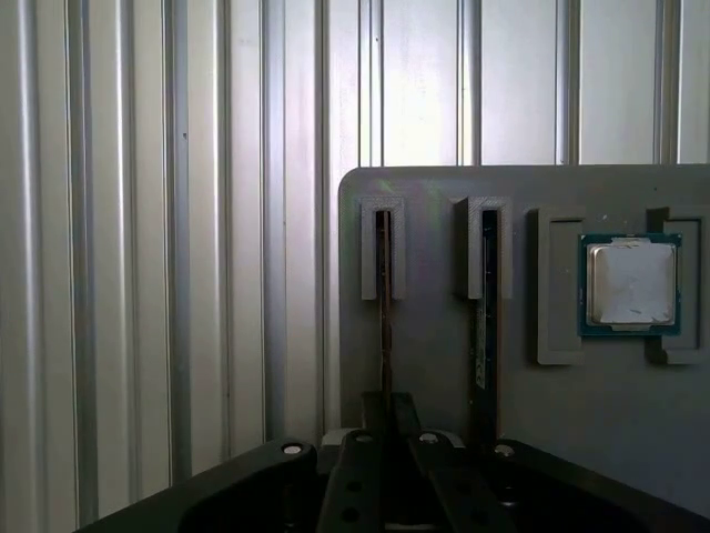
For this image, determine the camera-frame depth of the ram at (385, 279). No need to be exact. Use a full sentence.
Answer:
Seen from the camera, the ram at (385, 279) lies at a depth of 0.16 metres.
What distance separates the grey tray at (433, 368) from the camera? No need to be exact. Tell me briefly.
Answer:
The grey tray at (433, 368) sits 0.17 metres from the camera.
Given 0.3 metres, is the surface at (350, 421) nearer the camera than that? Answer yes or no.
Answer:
Yes.
